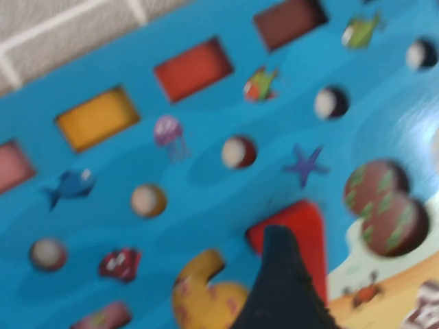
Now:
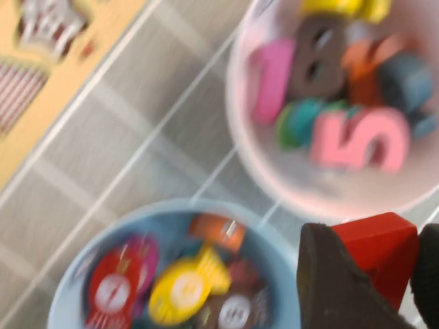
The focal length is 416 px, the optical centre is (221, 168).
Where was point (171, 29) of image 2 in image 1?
out of view
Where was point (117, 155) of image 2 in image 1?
out of view
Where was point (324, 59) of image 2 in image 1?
out of view
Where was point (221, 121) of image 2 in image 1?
out of view
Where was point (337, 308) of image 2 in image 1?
on the gripper
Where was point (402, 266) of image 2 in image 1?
moved
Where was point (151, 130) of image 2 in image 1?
out of view
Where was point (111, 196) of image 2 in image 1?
out of view
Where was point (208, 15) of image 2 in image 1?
out of view
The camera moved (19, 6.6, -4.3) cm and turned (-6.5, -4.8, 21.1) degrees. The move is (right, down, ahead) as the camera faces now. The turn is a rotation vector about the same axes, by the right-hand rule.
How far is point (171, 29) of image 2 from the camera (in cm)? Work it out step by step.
Same point in image 1: out of view, so can't triangulate
Depth by eye ≈ 21.2 cm
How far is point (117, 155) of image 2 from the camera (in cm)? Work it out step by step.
Same point in image 1: out of view, so can't triangulate
Depth by eye ≈ 22.6 cm
